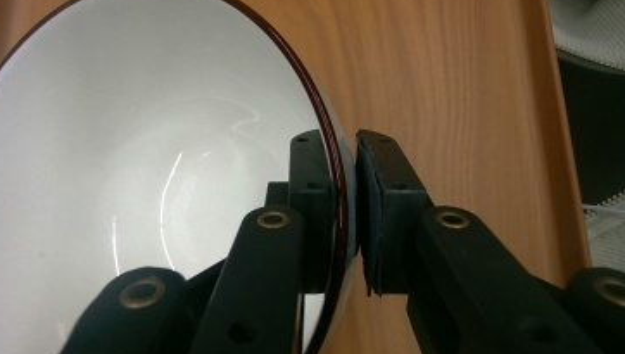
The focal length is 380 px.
* **the tray at (448, 78) depth:** 0.174 m
* **the surface at (579, 109) observed depth:** 0.199 m
* **the surface at (496, 159) observed depth:** 0.166 m
* **the tray at (448, 78) ↔ the surface at (496, 159) distance:** 0.043 m
* **camera depth of the surface at (612, 140):** 0.191 m
